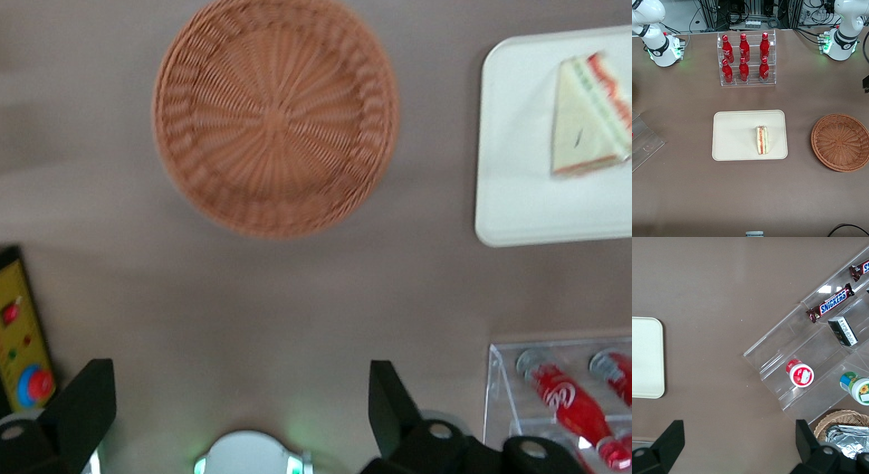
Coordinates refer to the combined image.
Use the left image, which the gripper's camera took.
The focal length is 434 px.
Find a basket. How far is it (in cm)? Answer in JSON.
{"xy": [274, 112], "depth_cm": 55.4}
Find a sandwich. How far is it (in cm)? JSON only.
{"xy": [587, 117], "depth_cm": 54.6}
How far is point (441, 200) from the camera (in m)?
0.592
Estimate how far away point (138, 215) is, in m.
0.621
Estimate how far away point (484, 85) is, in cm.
53.8
